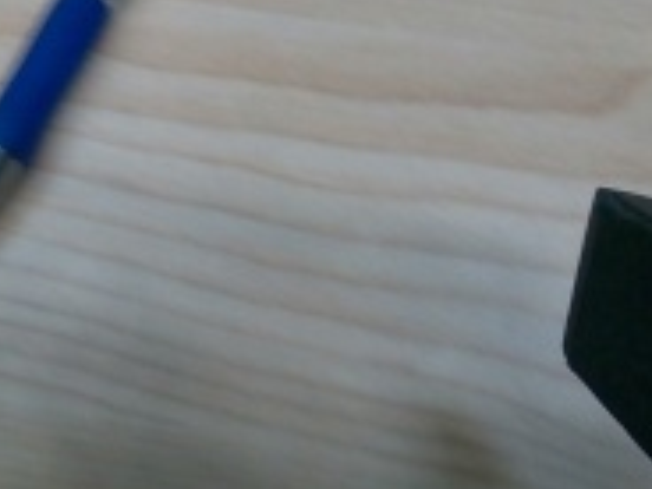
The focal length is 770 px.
Q: which is nearer, the point at 643,295 or the point at 30,139
[a] the point at 30,139
[b] the point at 643,295
A: [b] the point at 643,295
Q: which is nearer, the point at 490,111 or the point at 58,193
[a] the point at 490,111
[b] the point at 58,193
A: [b] the point at 58,193
Q: Say the depth of the blue ballpoint pen at 86,19.
[a] 42.4 centimeters
[b] 24.3 centimeters
[c] 8.0 centimeters
[d] 14.0 centimeters
A: [d] 14.0 centimeters
Q: What's the range from the camera to the point at 232,175?
[a] 9.4 centimeters
[b] 6.4 centimeters
[c] 13.8 centimeters
A: [c] 13.8 centimeters
Q: How far does the camera sit from the point at 320,168?
[a] 28.1 centimeters
[b] 14.1 centimeters
A: [b] 14.1 centimeters
Q: The point at 143,168 — depth?
[a] 13.6 centimeters
[b] 21.7 centimeters
A: [a] 13.6 centimeters
Q: From the blue ballpoint pen at 86,19, how far is the point at 320,168?
[a] 5.3 centimeters
[b] 11.1 centimeters
A: [a] 5.3 centimeters
